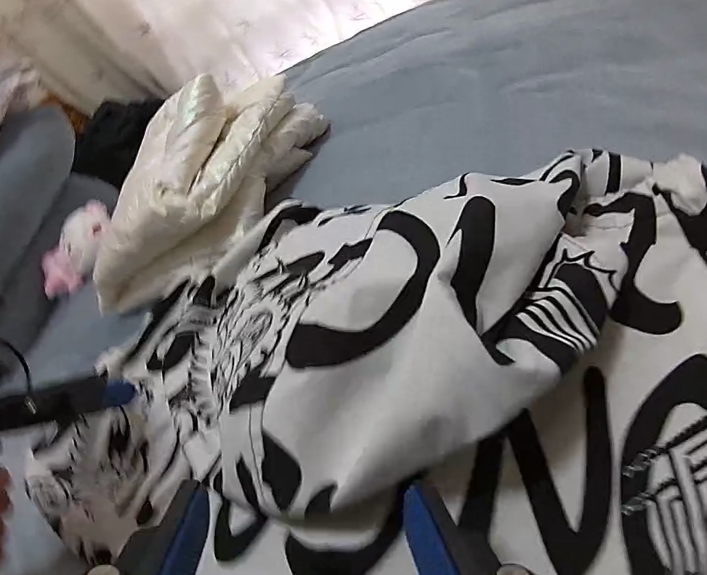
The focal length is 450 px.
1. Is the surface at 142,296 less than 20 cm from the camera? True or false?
False.
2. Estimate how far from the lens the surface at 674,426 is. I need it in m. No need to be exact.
0.14
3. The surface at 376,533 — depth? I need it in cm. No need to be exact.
17
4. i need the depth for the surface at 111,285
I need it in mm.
505
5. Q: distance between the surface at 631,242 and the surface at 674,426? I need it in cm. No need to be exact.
11
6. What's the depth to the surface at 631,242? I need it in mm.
213
